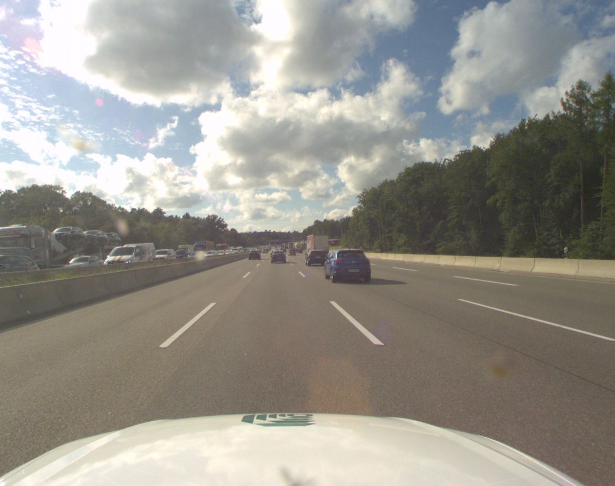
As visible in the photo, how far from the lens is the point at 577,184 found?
65.3 metres

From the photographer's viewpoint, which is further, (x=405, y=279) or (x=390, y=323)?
(x=405, y=279)

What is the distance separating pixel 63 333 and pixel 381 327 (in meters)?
6.13

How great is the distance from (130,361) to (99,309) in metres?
6.64

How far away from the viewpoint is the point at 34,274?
510 inches

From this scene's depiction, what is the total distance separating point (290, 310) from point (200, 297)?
445 cm

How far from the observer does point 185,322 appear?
9.27 meters

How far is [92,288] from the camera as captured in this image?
1420 cm

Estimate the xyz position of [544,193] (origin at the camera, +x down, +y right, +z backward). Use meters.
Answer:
(-8.27, 40.06, -79.01)

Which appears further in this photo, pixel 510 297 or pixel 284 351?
pixel 510 297

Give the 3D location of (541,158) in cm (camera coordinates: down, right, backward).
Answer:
(-1291, 3560, -7124)

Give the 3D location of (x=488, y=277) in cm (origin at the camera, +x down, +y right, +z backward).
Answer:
(168, 857, -2186)

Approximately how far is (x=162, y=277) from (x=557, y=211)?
64.9 meters

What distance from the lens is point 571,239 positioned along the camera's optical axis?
6397 centimetres

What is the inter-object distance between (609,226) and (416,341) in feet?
195

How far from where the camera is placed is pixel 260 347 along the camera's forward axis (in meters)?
6.76

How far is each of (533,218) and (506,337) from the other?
81.9m

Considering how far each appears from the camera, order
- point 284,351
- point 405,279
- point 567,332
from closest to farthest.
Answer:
point 284,351, point 567,332, point 405,279

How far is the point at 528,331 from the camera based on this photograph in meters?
8.07

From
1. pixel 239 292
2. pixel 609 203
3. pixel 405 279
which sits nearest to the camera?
pixel 239 292

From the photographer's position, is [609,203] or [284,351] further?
[609,203]

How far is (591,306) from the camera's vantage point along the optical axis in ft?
37.0

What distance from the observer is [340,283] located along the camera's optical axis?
62.9ft
